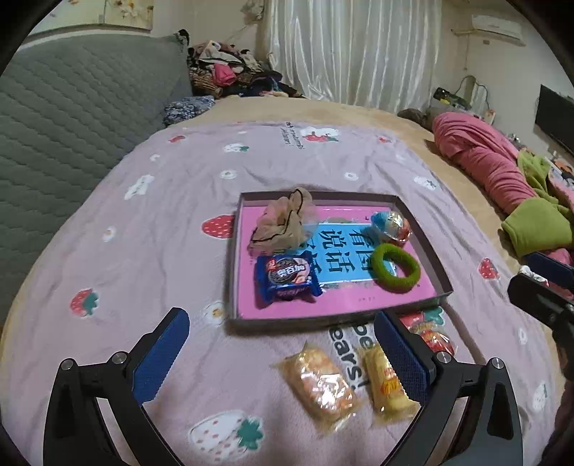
Which is the closer of the two, the spot at pixel 114,207 or the spot at pixel 310,417? Answer in JSON.

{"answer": "spot at pixel 310,417"}

Guess how far the spot at pixel 105,232 is from the lens. Use cm. Answer in JSON.

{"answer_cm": 31.2}

How far is the spot at pixel 355,267 from where the picture was taken in cm? Answer in JSON.

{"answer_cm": 30.5}

